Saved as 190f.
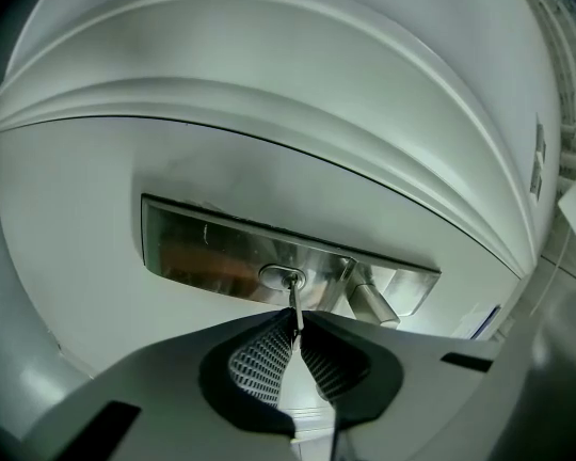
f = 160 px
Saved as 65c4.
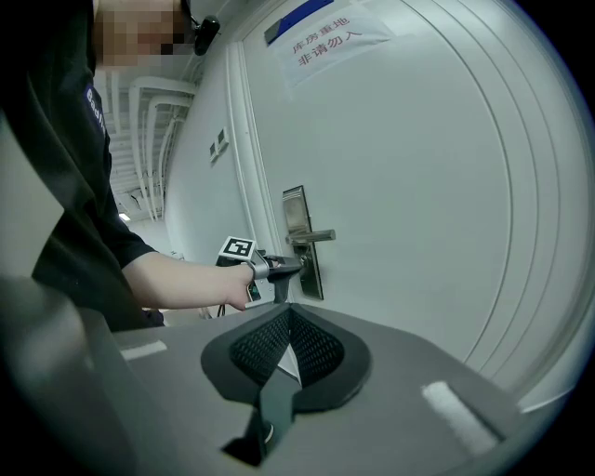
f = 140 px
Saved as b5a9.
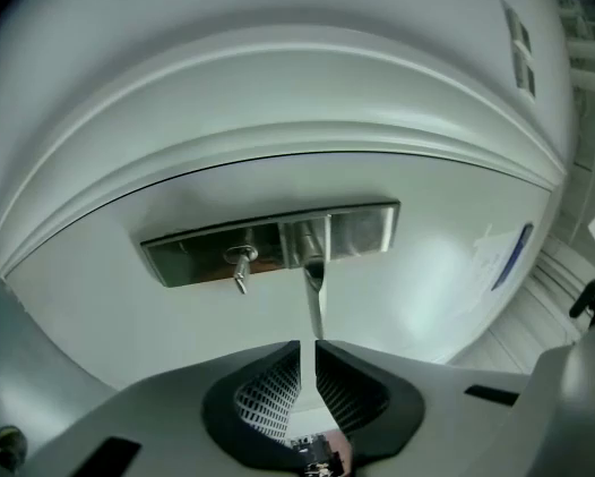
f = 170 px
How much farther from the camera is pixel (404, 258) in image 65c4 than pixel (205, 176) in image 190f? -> 143 mm.
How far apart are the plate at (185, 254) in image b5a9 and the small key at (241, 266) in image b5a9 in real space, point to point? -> About 73 mm.
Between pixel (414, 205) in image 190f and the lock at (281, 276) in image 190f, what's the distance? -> About 136 mm.
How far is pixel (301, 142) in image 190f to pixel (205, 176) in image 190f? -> About 69 mm.
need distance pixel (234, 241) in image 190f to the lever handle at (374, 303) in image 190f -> About 124 mm.
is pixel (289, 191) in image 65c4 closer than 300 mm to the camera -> No.
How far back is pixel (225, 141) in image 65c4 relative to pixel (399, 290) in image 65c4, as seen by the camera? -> About 238 mm.
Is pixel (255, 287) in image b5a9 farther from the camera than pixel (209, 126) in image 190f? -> Yes.
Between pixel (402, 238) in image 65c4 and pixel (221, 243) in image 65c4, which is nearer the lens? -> Pixel (402, 238) in image 65c4.
